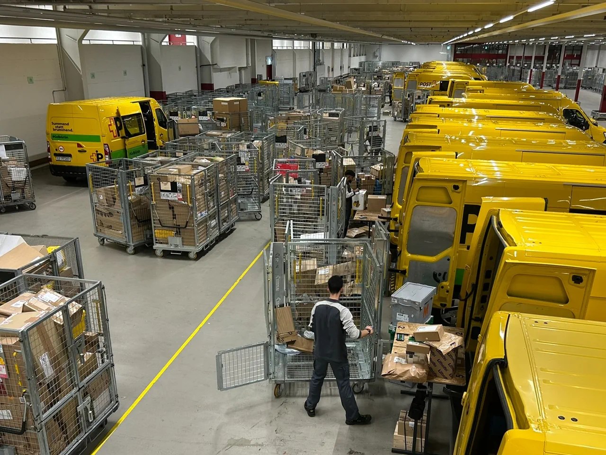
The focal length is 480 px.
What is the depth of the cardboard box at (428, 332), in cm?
473.8
